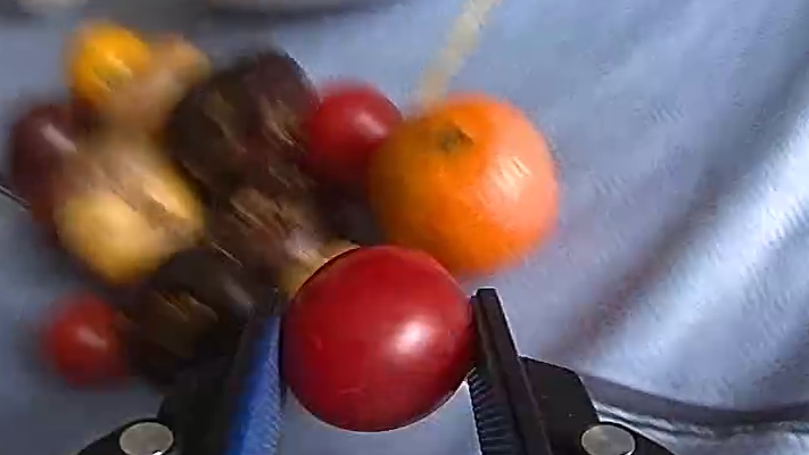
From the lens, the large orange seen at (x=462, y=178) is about 16 cm away.
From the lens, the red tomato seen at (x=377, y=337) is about 11 cm away.
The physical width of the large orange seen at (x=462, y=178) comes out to 4 cm.
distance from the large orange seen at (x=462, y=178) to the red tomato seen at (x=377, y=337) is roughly 6 cm
